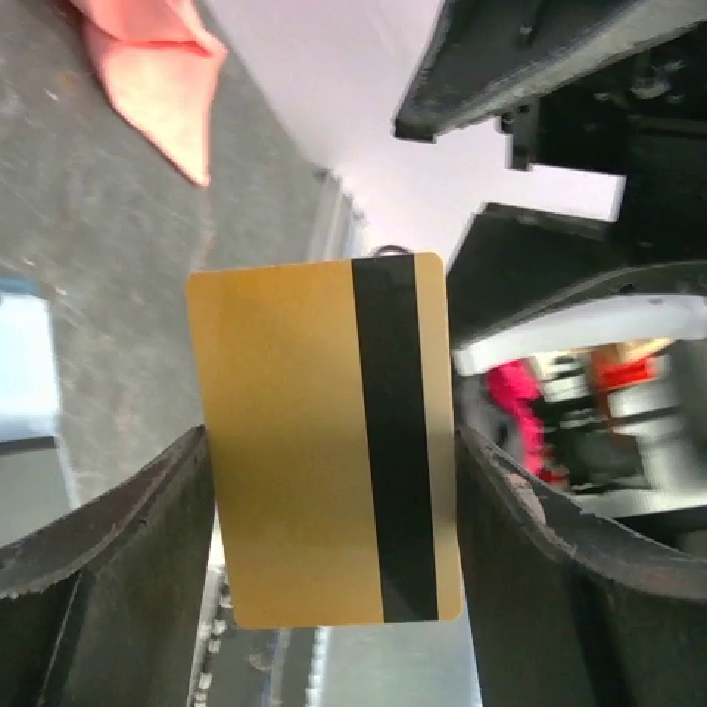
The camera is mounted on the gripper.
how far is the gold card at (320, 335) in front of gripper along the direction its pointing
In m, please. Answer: 0.008 meters or so.
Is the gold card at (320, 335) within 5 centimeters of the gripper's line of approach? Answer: yes
